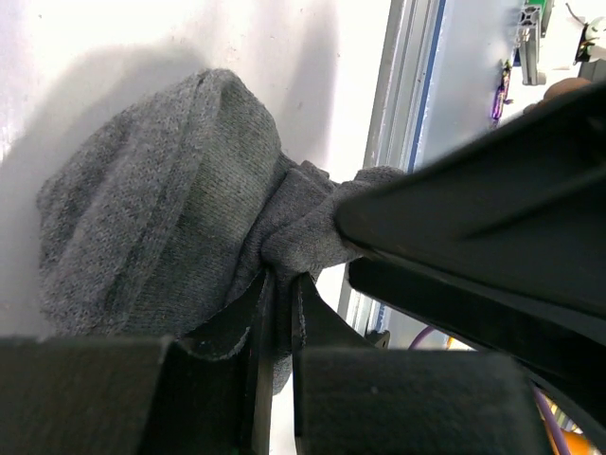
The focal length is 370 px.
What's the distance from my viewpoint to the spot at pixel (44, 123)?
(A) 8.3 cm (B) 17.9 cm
A

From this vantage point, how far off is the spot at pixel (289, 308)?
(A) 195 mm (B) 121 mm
B

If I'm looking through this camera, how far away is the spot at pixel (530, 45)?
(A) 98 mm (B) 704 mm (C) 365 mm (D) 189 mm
B

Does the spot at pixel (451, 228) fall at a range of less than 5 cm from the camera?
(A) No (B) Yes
A

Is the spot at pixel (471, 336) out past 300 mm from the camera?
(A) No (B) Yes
A

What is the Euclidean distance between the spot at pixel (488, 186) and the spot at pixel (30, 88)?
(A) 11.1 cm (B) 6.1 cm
A

